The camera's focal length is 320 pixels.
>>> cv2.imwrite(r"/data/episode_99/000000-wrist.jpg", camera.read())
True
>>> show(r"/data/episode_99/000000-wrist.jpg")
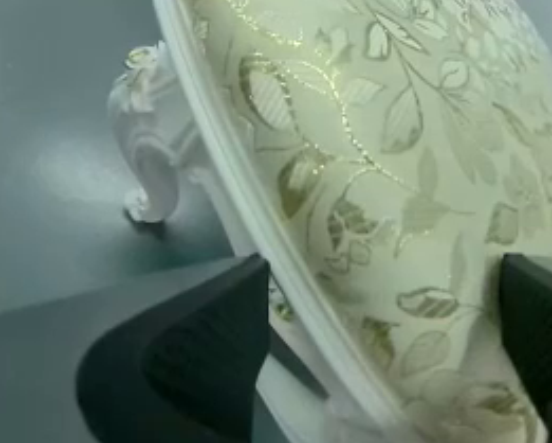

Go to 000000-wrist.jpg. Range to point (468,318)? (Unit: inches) 3.1
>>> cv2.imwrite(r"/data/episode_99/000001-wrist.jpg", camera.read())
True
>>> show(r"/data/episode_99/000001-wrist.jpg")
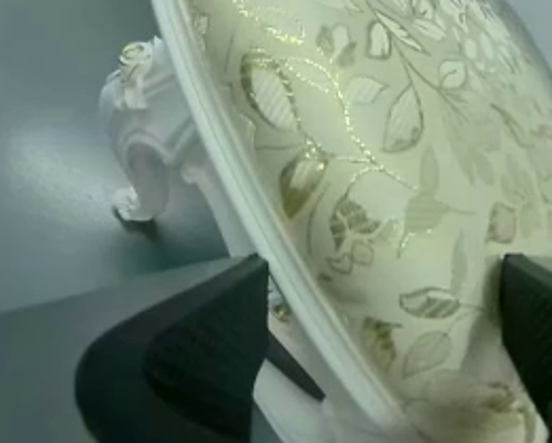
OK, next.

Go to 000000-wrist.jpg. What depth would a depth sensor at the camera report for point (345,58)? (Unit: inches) 3.2
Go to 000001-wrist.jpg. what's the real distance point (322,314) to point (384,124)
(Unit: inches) 2.1
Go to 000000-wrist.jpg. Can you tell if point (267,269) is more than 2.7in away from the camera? Yes.
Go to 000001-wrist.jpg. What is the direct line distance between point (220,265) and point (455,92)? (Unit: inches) 3.6
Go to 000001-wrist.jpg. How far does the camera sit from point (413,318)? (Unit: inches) 3.2
